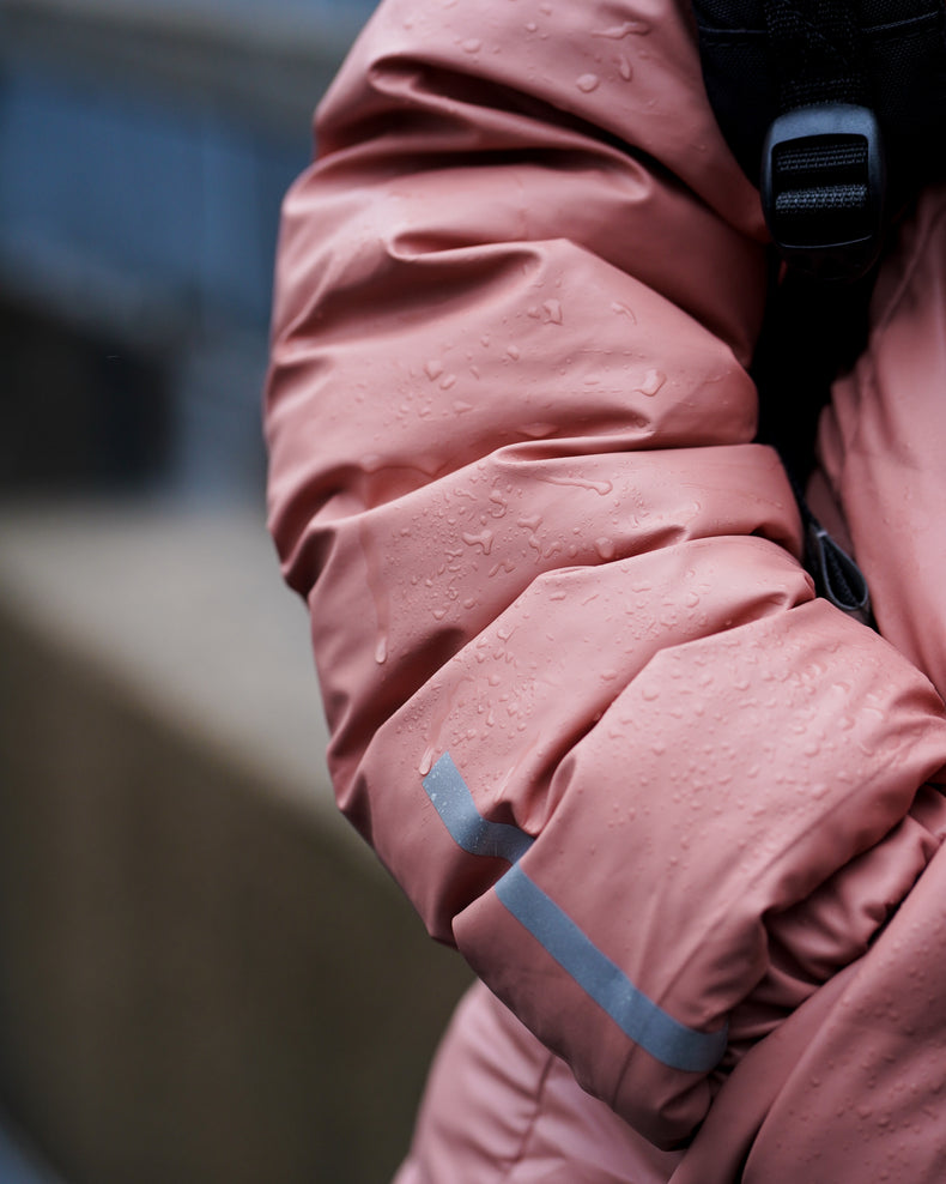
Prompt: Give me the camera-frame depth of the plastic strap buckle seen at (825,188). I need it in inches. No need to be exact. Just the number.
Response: 21

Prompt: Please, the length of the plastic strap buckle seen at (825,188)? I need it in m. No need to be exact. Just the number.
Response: 0.05

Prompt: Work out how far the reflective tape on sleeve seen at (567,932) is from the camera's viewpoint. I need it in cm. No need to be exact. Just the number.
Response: 50

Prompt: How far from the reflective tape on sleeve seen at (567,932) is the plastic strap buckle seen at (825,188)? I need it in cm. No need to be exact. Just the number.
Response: 21

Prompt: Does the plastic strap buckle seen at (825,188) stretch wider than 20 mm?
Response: yes

